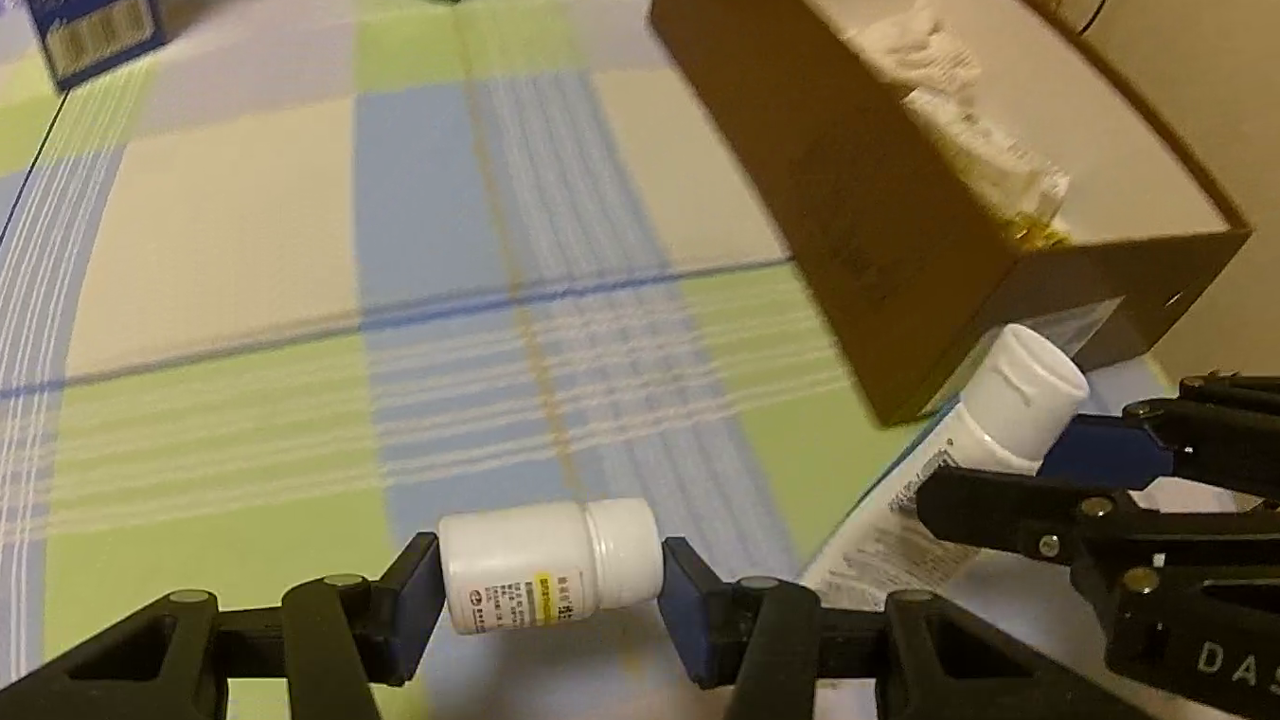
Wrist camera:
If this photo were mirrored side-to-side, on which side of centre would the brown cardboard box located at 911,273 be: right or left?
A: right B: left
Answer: B
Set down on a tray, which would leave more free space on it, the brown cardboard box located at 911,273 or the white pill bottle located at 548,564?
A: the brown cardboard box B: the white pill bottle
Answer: B
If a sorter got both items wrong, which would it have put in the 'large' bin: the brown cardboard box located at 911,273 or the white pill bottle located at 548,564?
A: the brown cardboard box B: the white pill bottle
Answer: B
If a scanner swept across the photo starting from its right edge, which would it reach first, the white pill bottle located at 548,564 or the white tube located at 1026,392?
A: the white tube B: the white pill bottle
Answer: A
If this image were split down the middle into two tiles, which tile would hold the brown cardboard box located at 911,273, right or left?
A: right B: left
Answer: A
